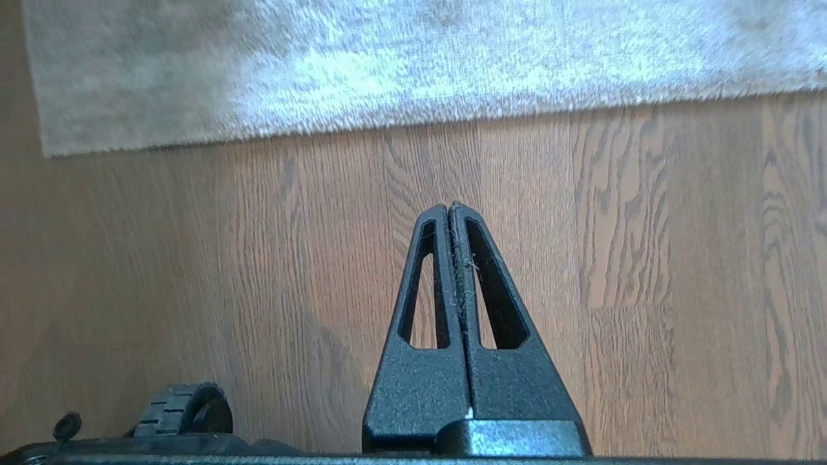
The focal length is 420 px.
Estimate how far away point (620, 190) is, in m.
0.560
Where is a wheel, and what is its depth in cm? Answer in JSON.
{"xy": [188, 409], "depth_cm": 50.1}
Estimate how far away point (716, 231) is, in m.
0.561
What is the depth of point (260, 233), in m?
0.586
